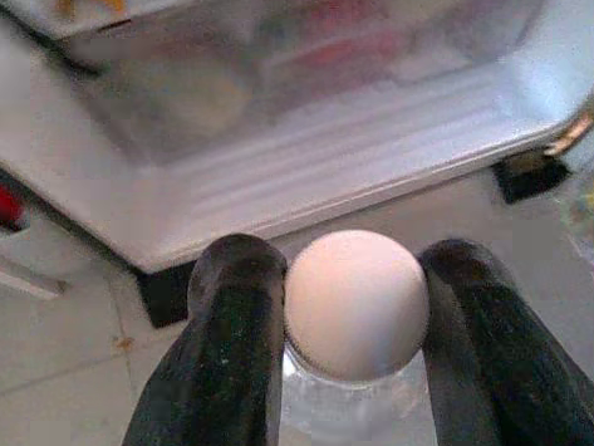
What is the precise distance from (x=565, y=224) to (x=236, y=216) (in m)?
0.439

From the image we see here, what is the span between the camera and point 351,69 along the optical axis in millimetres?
613

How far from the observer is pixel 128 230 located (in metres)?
0.592

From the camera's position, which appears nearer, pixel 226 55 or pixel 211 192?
pixel 226 55

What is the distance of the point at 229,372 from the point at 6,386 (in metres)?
0.776

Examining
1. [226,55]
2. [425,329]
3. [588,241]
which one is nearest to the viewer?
[425,329]

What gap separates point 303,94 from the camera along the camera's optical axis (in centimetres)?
63.1

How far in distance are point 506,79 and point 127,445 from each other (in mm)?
721

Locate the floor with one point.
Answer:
[23,442]

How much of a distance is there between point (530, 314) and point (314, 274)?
3.6cm

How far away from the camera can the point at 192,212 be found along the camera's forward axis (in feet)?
2.109

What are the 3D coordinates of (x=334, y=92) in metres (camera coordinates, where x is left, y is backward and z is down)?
(-0.048, -0.647, -0.165)

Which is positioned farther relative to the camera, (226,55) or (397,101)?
(397,101)

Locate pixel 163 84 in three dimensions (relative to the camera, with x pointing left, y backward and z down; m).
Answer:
(0.136, -0.531, -0.141)

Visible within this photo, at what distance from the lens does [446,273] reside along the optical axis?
0.276 ft

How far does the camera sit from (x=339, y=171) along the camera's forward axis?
64.9cm

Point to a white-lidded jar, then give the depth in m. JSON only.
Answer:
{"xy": [354, 317], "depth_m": 0.087}

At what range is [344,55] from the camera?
58.7 centimetres

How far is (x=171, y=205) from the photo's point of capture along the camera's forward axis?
0.647 m
